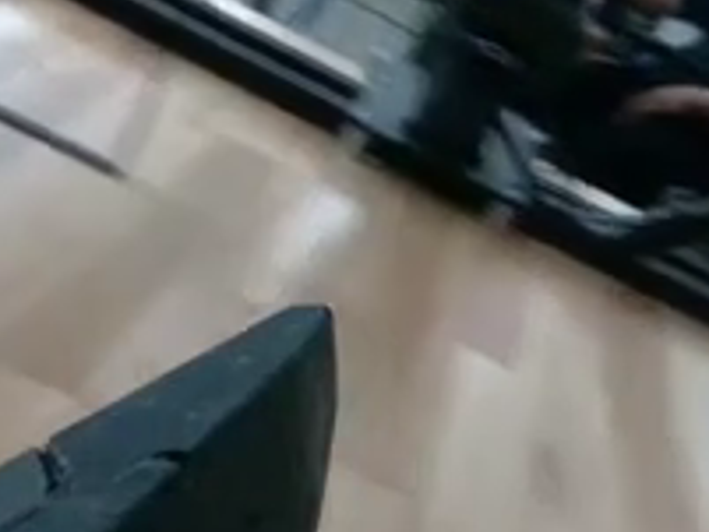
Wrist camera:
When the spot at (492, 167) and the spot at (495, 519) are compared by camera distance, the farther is the spot at (492, 167).
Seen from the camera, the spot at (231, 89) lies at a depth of 0.762 m.
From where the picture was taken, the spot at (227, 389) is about 0.092 m away.
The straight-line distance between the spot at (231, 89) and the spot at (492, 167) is 0.182 m.
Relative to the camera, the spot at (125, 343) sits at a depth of 0.461 m.
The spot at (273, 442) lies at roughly 0.089 m from the camera.
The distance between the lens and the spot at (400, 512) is 0.439 m.
